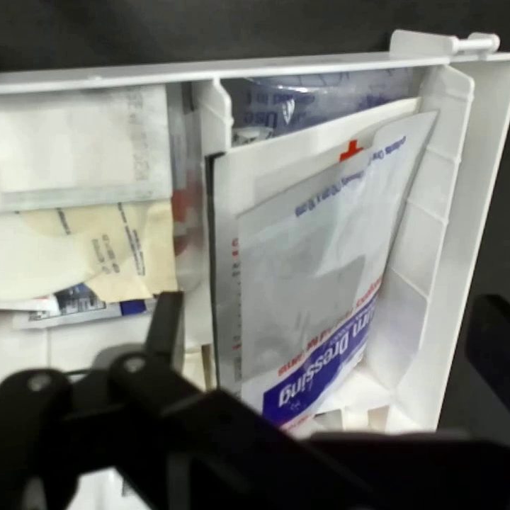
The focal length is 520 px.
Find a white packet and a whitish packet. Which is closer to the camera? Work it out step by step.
White packet: at (302, 305), depth ≈ 20.6 cm
Whitish packet: at (33, 151), depth ≈ 16.7 cm
Depths: 16.7 < 20.6
Closer to the camera: whitish packet
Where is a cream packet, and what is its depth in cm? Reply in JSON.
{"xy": [139, 248], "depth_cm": 19.4}
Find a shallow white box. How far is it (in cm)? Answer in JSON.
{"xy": [472, 178], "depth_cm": 22.7}
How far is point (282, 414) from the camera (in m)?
0.212
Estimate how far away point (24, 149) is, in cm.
16.6
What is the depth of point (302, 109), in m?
0.192
